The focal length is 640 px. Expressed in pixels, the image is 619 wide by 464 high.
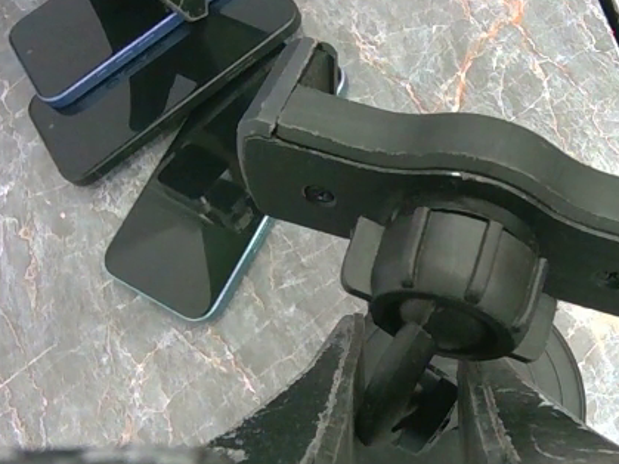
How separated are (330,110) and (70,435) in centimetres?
28.2

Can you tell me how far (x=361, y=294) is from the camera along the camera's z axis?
0.098 meters

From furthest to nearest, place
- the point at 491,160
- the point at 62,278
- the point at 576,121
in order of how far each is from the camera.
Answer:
the point at 62,278
the point at 576,121
the point at 491,160

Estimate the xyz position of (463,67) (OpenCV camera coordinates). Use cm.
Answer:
(7.8, -8.4, 31.9)

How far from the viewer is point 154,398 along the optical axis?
1.053 ft

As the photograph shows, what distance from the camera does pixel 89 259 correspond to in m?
0.352

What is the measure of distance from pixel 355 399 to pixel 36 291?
0.948ft

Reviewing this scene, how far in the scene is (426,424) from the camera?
0.136m

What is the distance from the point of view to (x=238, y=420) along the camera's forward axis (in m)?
0.305

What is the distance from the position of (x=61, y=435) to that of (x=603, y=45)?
0.326m

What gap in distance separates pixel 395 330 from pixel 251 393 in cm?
21.9

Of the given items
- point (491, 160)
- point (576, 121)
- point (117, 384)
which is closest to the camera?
point (491, 160)

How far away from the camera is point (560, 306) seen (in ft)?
0.898

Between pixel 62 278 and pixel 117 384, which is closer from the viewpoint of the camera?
pixel 117 384

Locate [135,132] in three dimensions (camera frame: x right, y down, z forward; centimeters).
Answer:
(-8.6, -5.0, 34.8)

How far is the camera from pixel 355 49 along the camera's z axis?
34.0cm

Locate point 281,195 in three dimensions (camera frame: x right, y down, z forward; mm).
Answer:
(-4, -6, 112)

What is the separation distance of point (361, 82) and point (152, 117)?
107 millimetres

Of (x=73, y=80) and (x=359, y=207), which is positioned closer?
(x=359, y=207)

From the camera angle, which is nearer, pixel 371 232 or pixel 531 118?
pixel 371 232

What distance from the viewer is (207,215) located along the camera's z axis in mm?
330

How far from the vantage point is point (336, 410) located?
0.304ft

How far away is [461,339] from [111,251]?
10.74 inches
